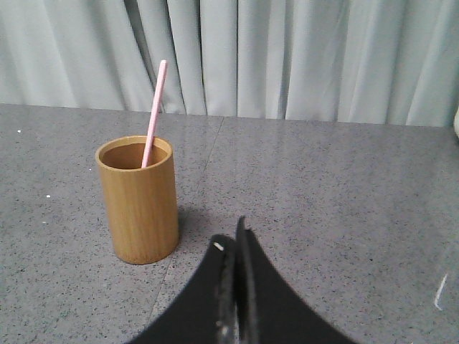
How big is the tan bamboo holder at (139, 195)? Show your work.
Real span ~ 14.9 cm
Opposite edges: (130, 136), (154, 261)
Apparent span = sqrt((154 - 130)**2 + (261 - 136)**2) = 127 px
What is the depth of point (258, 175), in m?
0.588
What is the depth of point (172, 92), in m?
0.796
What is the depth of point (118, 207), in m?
0.379
